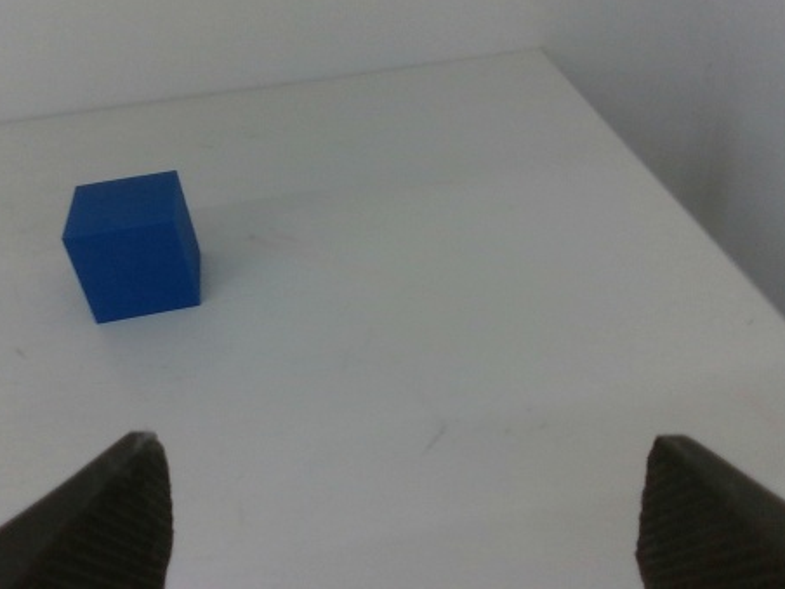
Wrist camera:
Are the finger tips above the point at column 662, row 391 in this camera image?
No
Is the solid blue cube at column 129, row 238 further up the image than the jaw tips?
Yes
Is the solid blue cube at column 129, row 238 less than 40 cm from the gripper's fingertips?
Yes
